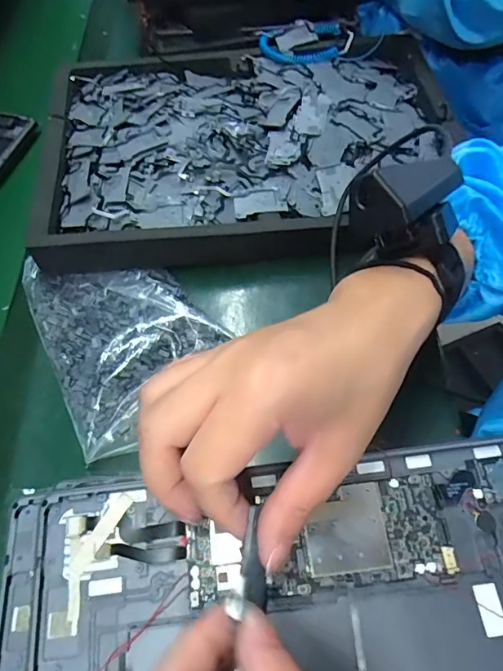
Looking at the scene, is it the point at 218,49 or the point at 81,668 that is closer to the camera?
the point at 81,668

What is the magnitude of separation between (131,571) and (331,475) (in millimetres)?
109

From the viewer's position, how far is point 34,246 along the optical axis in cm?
39.5

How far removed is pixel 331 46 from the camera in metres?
0.54

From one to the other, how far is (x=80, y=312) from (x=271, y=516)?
28.4 centimetres

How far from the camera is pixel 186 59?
1.795 feet

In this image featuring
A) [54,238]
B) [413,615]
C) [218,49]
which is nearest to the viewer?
[413,615]

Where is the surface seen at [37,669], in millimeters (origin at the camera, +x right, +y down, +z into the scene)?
(-92, 145, 198)

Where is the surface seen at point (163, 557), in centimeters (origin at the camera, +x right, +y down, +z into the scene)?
(-4.1, 10.5, 21.5)

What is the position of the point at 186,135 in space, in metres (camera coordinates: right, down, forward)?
(-0.065, -0.200, 0.457)

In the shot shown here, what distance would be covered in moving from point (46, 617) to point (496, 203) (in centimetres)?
32.5

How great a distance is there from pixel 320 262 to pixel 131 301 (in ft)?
0.59

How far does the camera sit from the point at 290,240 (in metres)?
0.42

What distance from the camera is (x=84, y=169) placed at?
448mm

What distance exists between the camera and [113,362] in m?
0.38

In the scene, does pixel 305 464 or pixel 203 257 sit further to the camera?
pixel 203 257

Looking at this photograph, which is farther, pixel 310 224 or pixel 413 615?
pixel 310 224

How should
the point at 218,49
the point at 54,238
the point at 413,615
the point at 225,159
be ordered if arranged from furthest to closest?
the point at 218,49
the point at 225,159
the point at 54,238
the point at 413,615

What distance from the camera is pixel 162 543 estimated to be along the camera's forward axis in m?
0.22

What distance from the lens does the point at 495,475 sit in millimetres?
230

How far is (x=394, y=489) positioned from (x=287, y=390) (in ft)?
0.33

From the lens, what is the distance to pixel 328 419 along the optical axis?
0.592 ft

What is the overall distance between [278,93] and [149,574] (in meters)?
0.48
